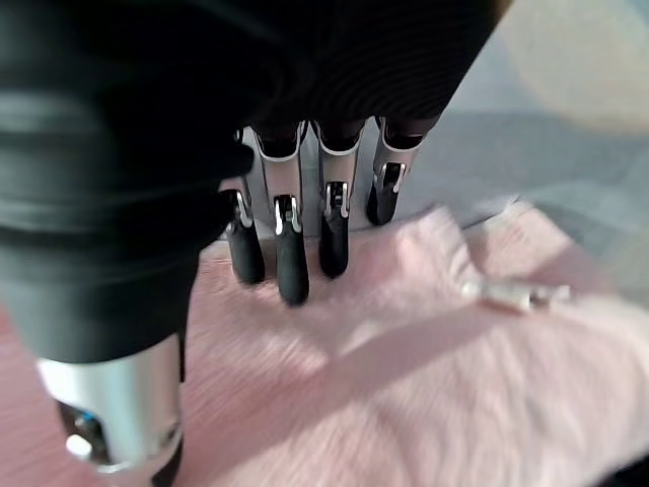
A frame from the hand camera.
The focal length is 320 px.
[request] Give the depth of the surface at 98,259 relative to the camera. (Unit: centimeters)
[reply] Roughly 5.7 centimeters from the viewpoint.
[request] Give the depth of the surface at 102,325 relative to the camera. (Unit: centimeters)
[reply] Roughly 6.3 centimeters from the viewpoint.
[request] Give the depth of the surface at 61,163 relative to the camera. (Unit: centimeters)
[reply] Roughly 5.0 centimeters from the viewpoint.
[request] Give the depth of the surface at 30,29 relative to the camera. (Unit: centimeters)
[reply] Roughly 3.9 centimeters from the viewpoint.
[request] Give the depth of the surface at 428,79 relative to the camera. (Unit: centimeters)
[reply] Roughly 8.6 centimeters from the viewpoint.
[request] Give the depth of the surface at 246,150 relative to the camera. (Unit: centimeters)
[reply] Roughly 7.3 centimeters from the viewpoint.
